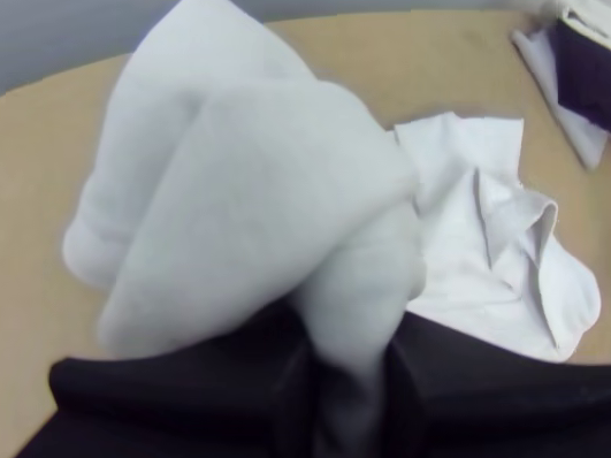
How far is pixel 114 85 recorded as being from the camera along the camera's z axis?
0.872 feet

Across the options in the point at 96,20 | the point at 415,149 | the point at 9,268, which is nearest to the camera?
the point at 9,268

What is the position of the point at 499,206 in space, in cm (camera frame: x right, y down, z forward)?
(15.1, -1.6, 28.4)

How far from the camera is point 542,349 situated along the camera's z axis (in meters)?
0.29

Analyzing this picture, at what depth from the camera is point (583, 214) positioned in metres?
0.42

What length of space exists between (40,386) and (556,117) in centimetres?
61.1

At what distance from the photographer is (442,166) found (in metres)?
0.30

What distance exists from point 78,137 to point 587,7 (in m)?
0.58

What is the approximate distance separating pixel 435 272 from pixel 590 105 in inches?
13.75

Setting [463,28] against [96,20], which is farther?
[463,28]

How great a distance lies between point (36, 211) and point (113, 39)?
0.885ft

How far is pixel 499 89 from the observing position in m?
0.41

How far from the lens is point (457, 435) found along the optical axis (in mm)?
39

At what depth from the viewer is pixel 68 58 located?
0.38 meters

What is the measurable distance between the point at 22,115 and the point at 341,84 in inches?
10.59

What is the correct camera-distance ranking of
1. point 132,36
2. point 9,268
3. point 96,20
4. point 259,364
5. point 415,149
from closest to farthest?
point 259,364, point 9,268, point 415,149, point 96,20, point 132,36

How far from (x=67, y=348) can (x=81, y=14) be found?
334mm

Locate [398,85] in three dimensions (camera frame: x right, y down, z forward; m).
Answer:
(0.087, -0.136, 0.353)

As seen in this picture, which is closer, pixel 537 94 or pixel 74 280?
pixel 74 280

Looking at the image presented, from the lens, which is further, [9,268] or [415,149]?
[415,149]

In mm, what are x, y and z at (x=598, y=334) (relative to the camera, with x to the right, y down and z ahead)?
(362, 140, 386)

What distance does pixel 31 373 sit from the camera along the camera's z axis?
0.681 ft

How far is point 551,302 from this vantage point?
0.974 ft
